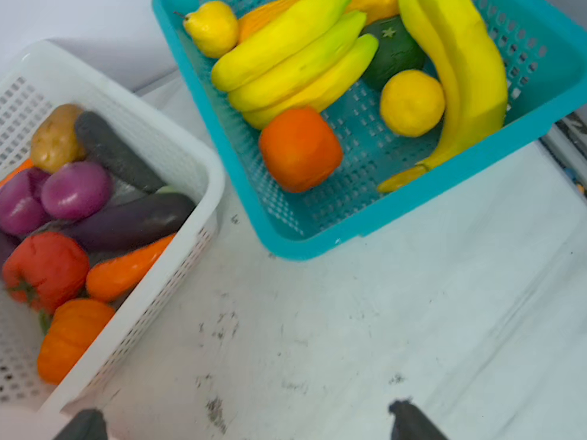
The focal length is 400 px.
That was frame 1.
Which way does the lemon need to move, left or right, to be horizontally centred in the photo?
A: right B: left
B
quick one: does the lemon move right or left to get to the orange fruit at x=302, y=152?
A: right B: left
B
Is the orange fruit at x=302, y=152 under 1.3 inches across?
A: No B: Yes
A
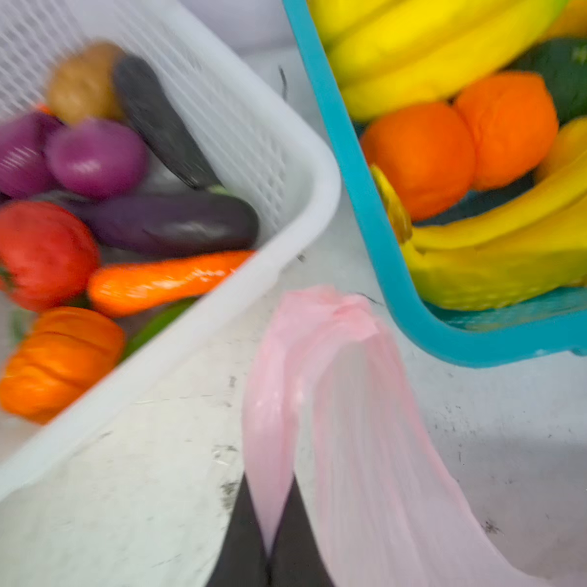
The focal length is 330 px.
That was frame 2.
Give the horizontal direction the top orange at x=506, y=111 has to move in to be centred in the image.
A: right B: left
B
